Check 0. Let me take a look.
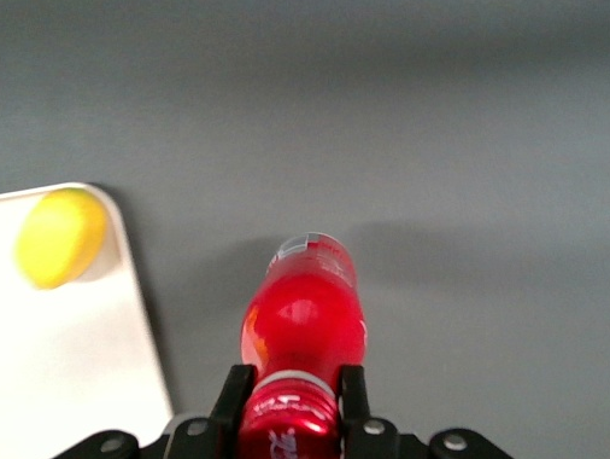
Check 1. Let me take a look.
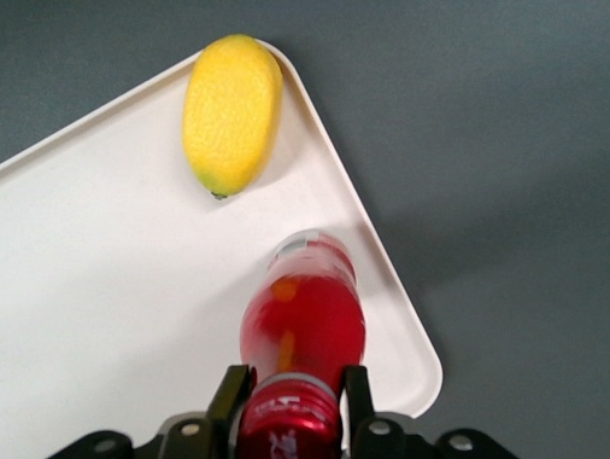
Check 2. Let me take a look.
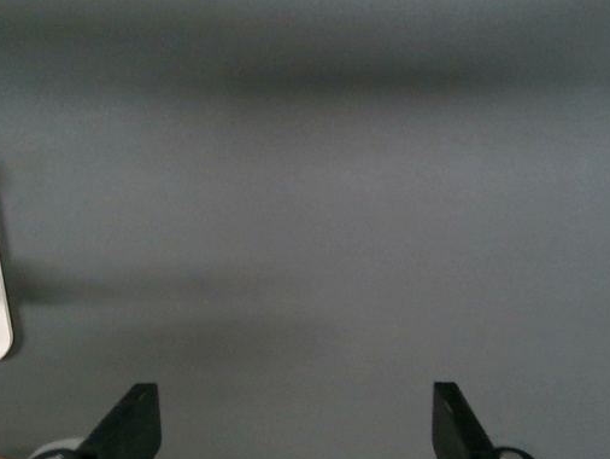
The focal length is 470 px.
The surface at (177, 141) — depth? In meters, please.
0.56 m

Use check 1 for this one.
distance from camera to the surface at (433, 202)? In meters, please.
0.29 m

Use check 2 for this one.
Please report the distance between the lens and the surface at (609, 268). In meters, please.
0.56 m

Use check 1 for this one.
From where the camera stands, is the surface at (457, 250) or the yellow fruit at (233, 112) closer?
the yellow fruit at (233, 112)

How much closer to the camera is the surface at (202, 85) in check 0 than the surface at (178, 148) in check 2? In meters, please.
0.20 m

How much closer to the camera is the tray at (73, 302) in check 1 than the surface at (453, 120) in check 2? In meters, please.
0.24 m

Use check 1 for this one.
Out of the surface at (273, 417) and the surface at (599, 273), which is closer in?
the surface at (273, 417)

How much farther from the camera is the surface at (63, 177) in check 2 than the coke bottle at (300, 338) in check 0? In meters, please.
0.42 m

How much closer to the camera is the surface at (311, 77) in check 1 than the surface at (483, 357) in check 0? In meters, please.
0.13 m

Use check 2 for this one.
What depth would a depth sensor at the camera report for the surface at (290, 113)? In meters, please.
0.55 m

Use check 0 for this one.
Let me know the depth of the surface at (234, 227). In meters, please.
0.38 m

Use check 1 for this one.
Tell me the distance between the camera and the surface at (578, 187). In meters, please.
0.28 m

